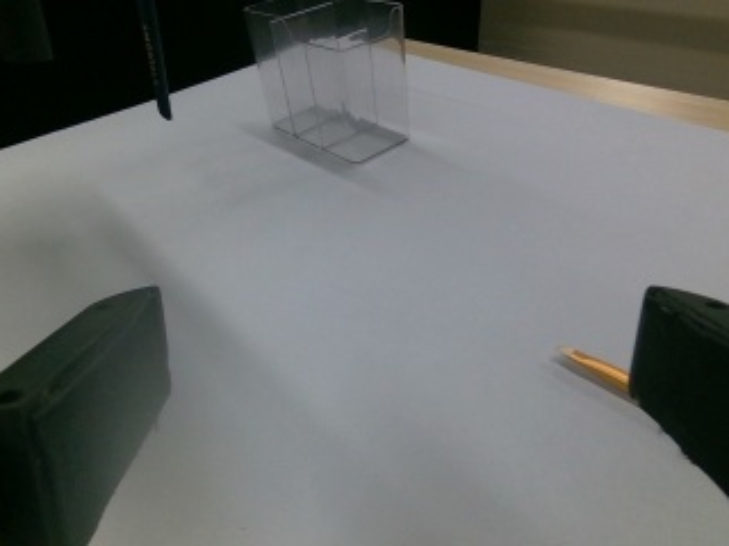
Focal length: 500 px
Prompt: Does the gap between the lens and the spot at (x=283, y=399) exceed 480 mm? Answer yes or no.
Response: No.

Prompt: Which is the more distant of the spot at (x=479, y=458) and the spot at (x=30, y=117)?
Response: The spot at (x=30, y=117).

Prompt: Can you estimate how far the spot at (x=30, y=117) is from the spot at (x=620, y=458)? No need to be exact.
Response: About 948 mm.

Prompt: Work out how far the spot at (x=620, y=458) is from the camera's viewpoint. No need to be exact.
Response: About 180 mm.

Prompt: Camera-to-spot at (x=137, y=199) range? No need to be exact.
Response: About 379 mm.

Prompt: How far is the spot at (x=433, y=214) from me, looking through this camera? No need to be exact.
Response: About 314 mm.

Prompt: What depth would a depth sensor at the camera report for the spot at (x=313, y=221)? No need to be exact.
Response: About 324 mm.

